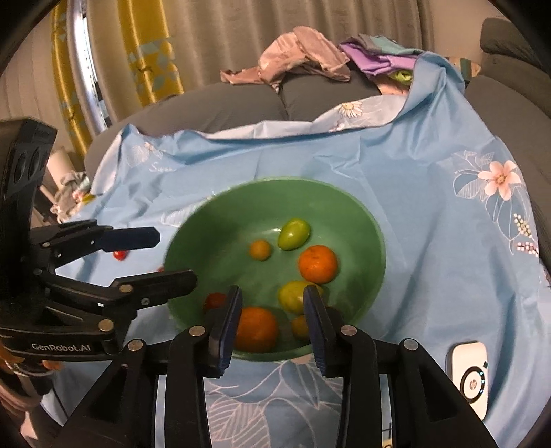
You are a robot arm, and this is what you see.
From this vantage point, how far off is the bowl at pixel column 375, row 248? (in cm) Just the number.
16.9
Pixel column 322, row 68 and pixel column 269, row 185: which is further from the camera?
pixel column 322, row 68
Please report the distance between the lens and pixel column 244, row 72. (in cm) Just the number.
51.2
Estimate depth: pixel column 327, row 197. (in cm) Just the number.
23.7
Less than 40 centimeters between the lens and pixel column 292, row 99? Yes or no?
No.
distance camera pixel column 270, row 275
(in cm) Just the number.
24.8
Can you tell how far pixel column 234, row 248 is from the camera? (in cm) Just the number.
27.4
